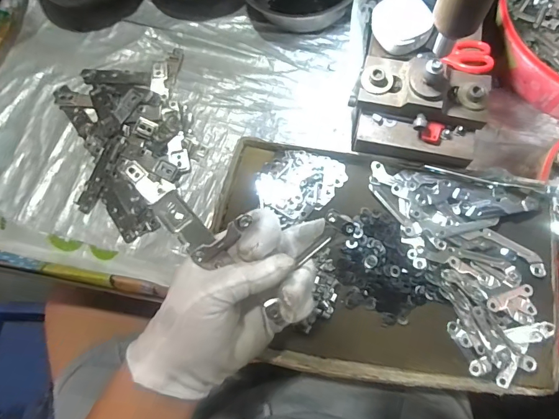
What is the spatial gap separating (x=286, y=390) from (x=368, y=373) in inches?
7.48

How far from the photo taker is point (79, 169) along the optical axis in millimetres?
501

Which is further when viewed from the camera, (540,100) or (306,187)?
(540,100)

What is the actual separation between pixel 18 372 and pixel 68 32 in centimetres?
91.9

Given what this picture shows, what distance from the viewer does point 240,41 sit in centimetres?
52.4

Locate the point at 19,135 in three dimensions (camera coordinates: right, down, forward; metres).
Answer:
(-0.308, -0.093, 0.525)

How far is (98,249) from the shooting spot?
1.515 feet

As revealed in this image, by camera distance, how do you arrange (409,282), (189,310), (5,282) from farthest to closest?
(5,282)
(409,282)
(189,310)

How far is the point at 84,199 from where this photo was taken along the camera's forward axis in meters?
0.492

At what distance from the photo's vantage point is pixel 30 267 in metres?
0.458

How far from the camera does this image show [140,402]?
297mm

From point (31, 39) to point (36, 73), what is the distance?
60 mm

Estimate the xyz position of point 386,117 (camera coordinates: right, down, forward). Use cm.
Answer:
(10.2, -8.8, 36.4)

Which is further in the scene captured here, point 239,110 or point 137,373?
point 239,110

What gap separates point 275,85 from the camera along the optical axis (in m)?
0.506

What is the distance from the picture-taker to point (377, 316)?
0.360 meters

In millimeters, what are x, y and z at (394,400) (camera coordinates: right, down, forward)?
(130, 207, 458)

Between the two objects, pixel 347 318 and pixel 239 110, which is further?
pixel 239 110

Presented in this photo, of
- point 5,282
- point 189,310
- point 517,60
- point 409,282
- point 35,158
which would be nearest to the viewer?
point 189,310

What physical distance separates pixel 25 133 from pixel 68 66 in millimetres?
100

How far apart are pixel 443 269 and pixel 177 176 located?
1.007 ft

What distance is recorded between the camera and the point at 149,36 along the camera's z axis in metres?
0.539

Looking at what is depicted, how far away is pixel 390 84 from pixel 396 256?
0.159 metres
